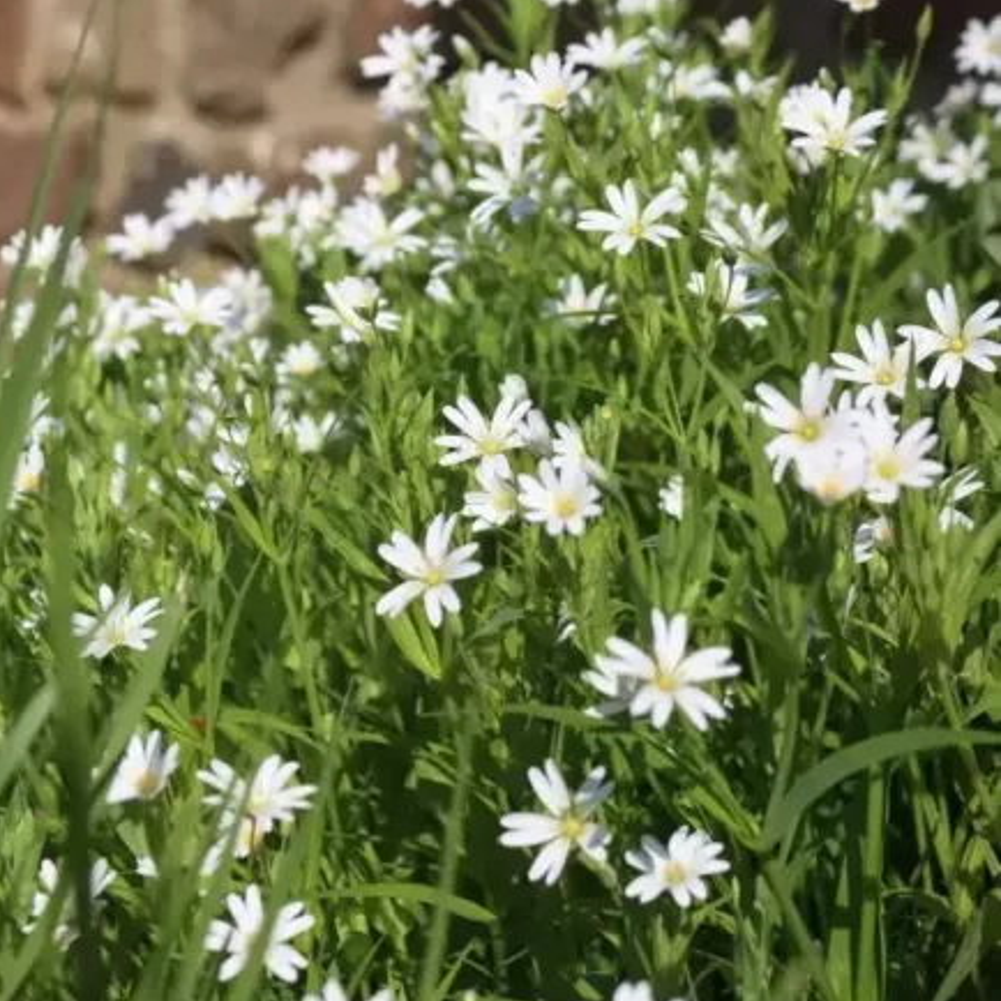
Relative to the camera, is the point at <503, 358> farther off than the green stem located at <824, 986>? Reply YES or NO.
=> YES
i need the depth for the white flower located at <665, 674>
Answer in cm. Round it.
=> Maybe 46cm.
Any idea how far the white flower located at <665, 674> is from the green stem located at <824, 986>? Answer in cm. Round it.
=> 6cm
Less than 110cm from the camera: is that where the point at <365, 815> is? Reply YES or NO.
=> YES
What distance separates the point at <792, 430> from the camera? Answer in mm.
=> That's 484mm.
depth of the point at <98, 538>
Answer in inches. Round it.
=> 22in from the camera.
